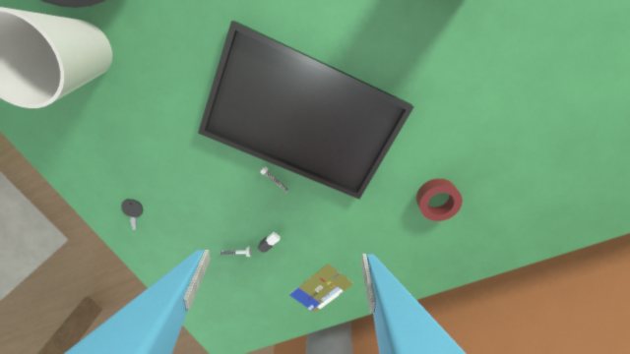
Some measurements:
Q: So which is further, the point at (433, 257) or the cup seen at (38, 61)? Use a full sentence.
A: From the camera's viewpoint, the farther of the point at (433, 257) and the cup seen at (38, 61) is the point at (433, 257).
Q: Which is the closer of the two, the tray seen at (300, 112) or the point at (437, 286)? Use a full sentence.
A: In the depth comparison of the tray seen at (300, 112) and the point at (437, 286), the closer one is the tray seen at (300, 112).
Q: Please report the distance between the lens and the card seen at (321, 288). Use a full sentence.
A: The range from the camera to the card seen at (321, 288) is 506 mm.
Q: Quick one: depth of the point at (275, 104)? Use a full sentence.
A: The point at (275, 104) lies at roughly 380 mm from the camera.
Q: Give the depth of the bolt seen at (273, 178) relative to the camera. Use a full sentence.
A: In camera coordinates, the bolt seen at (273, 178) has a depth of 418 mm.
